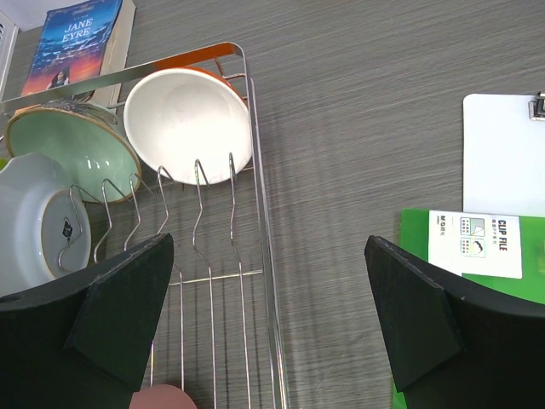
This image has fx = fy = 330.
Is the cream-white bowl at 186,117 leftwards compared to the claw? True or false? True
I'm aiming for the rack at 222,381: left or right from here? Pretty sure it's left.
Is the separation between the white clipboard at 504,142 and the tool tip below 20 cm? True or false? False
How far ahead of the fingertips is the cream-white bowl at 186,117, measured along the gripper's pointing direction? Around 171 mm to go.
